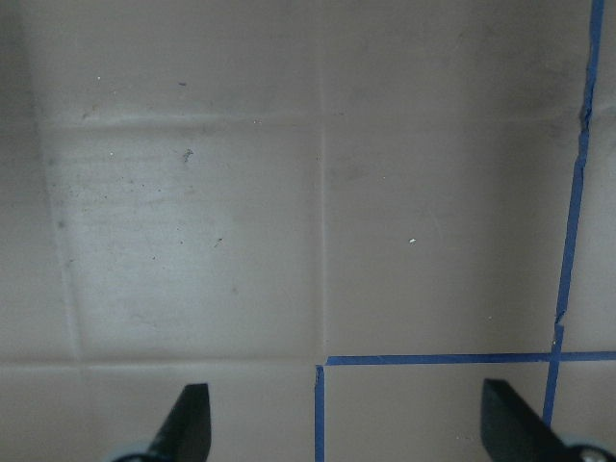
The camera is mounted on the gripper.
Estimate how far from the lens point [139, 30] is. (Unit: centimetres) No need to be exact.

38 cm

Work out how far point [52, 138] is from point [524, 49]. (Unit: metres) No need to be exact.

0.42 m

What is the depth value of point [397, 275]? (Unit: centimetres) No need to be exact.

42 cm

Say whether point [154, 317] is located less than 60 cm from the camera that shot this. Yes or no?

Yes

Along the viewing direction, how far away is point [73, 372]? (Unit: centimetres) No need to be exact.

45 cm

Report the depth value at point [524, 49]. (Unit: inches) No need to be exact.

15 in

